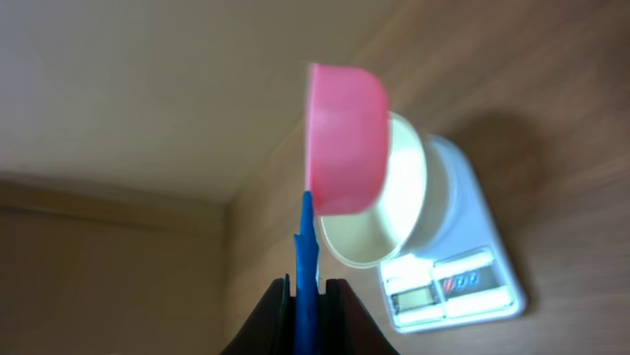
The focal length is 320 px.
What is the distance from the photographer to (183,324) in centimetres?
87.5

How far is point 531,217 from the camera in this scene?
0.30 m

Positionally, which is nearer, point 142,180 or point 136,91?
point 136,91

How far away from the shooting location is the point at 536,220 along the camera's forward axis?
292 millimetres

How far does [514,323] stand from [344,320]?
1.005ft

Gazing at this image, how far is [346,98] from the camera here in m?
0.14

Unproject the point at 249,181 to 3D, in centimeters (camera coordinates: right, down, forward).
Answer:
(-19.1, 1.5, 98.3)

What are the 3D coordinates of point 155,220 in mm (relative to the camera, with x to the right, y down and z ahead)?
(-465, 129, 943)

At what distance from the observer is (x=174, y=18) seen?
51.3 centimetres

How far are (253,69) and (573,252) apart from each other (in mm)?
556

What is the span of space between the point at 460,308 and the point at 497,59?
274 millimetres

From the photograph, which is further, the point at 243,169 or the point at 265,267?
the point at 243,169

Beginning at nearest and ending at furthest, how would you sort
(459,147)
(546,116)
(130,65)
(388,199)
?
(546,116) → (459,147) → (388,199) → (130,65)

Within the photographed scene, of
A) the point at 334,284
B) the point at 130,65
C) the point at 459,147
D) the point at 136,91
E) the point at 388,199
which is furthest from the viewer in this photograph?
the point at 136,91

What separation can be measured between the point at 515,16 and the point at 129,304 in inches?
38.90

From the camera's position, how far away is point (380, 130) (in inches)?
5.42

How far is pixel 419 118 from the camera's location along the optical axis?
0.44 meters

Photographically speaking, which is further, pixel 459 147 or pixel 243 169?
pixel 243 169

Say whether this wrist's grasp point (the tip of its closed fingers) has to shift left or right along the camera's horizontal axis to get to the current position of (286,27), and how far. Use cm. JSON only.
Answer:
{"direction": "left", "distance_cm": 4.2}

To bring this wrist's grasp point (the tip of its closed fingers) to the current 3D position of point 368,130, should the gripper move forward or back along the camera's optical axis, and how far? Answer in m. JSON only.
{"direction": "forward", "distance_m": 0.041}

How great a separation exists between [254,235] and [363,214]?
517mm

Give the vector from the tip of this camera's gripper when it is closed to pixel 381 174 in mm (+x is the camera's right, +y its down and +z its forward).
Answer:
(30, -36, 43)

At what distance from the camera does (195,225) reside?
3.285ft

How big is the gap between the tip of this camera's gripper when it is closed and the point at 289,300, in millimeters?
14

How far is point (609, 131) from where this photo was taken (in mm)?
260

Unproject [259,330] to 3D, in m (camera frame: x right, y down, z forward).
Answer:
(-0.010, 0.031, 0.063)

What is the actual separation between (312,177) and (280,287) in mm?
56
